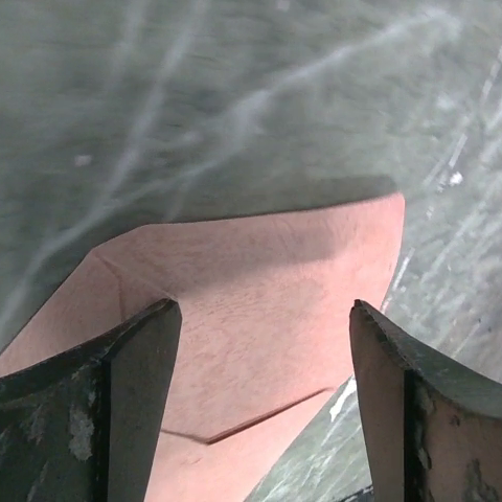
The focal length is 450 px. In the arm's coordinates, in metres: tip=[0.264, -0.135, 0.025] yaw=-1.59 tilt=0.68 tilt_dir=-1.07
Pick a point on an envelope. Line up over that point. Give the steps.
Envelope: pixel (264, 276)
Spot straight below the gripper: (237, 282)
Gap right in the picture ≈ 0.011 m
Gap up in the picture ≈ -0.002 m
Picture right, in the arm's axes = (cos(yaw), sin(yaw)) = (cos(-1.59), sin(-1.59)) = (-0.019, -1.000)
Picture up, in the arm's axes = (-sin(yaw), cos(yaw)) = (1.000, -0.019)
Move = gap right · picture right + gap up · picture up = 0.011 · (-0.019, -1.000) + (-0.002) · (1.000, -0.019) = (-0.002, -0.011) m
Target = tip + move = (0.264, -0.135) + (-0.002, -0.011) = (0.262, -0.146) m
Distance to move = √((-0.002)² + (-0.011)²) = 0.011 m
Lined up to begin with (within 0.02 m)? 0.011 < 0.02, so yes
